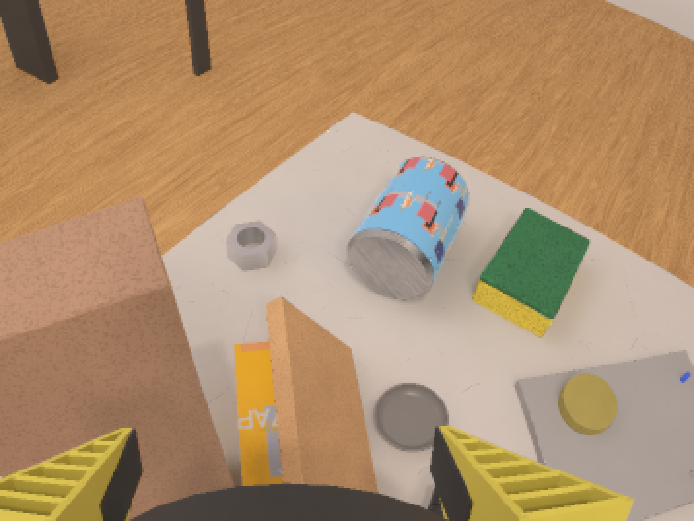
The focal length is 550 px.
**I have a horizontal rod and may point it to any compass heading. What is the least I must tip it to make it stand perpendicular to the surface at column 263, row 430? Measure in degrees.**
90°

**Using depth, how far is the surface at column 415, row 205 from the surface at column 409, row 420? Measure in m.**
0.16 metres

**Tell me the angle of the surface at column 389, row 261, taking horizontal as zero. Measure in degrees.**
90°

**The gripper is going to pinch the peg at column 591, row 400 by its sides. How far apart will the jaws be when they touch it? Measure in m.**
0.05 metres

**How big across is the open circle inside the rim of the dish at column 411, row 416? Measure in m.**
0.05 metres

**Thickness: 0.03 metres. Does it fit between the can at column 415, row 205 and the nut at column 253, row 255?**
Yes

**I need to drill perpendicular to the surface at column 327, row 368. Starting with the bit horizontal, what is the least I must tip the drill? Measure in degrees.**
35°

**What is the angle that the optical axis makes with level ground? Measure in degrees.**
48°

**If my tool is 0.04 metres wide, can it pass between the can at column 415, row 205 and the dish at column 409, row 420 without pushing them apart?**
Yes

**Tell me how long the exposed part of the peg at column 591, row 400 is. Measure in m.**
0.01 metres

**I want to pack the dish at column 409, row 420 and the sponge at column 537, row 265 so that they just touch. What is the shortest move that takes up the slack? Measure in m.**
0.10 metres

